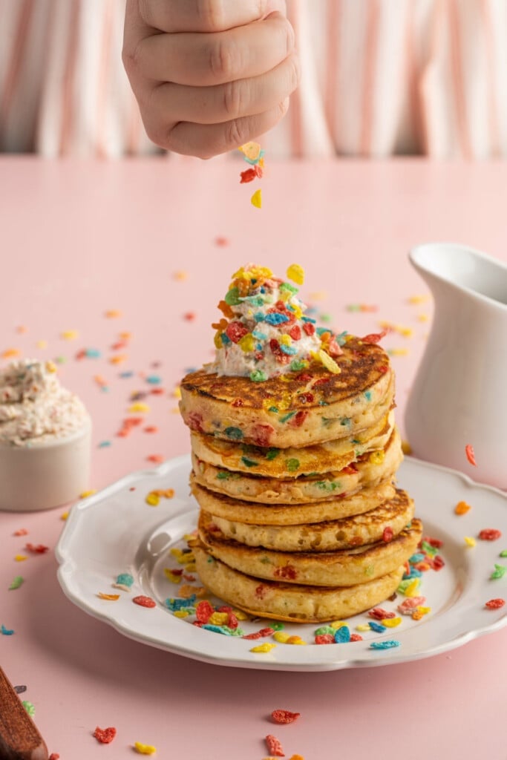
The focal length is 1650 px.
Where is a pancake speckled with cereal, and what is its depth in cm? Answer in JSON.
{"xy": [283, 372], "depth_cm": 78.3}
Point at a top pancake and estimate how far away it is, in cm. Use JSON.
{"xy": [292, 401], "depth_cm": 76.0}
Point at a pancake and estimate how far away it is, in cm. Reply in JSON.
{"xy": [313, 562], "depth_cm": 76.3}
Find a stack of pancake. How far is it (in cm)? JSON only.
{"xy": [301, 486], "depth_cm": 75.7}
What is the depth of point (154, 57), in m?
0.677
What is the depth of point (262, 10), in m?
0.678
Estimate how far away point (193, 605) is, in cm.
78.2
